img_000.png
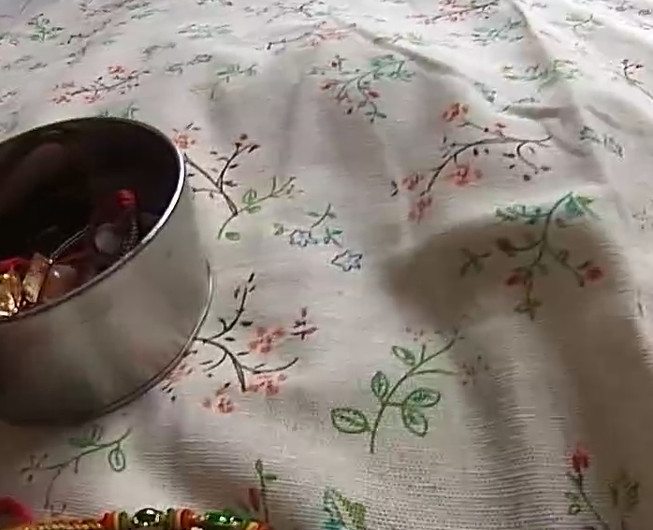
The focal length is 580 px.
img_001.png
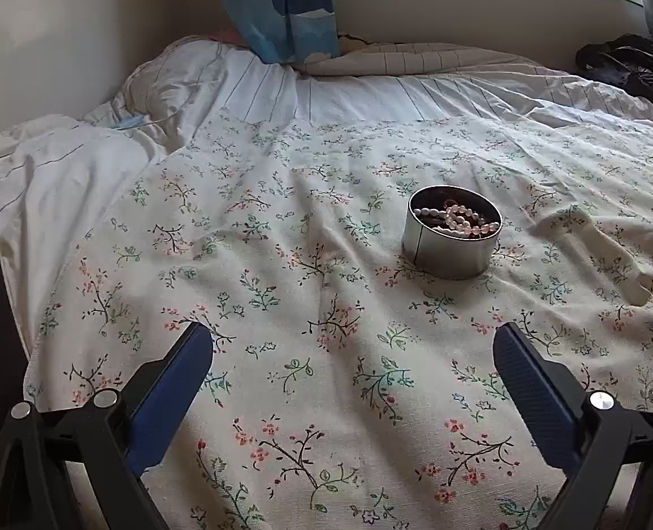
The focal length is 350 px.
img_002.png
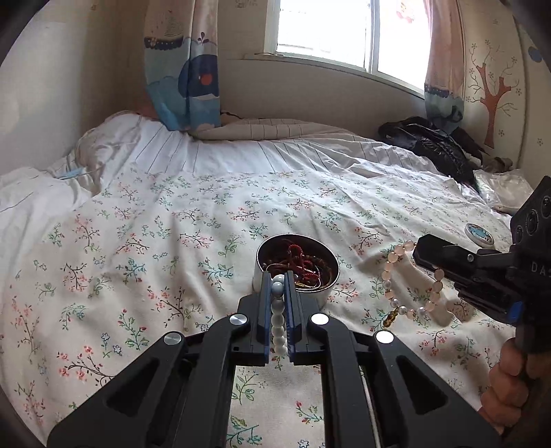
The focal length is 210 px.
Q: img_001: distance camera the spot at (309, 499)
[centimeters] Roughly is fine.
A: 17cm
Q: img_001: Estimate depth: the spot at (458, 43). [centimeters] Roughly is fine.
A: 96cm
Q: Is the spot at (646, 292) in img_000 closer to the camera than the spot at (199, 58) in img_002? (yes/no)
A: yes
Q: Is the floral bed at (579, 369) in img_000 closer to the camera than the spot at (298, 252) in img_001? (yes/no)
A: yes
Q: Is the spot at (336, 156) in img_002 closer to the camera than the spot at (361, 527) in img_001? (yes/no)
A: no
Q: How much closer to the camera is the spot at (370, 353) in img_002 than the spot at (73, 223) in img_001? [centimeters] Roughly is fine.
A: 22cm
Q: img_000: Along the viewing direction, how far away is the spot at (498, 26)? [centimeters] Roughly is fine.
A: 31cm
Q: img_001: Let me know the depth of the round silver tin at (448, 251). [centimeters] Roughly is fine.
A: 31cm
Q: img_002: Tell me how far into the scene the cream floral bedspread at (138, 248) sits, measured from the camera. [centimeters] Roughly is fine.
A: 26cm
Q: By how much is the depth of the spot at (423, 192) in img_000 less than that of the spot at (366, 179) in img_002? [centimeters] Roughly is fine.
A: 38cm
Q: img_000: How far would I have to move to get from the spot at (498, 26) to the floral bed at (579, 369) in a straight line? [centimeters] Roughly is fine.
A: 25cm
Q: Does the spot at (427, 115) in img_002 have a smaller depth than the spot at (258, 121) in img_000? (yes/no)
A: no
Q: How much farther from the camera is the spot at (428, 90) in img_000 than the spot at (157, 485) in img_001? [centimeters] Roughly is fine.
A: 7cm
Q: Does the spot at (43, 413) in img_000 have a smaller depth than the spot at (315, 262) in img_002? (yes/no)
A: yes
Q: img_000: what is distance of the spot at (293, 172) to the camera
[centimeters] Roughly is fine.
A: 22cm
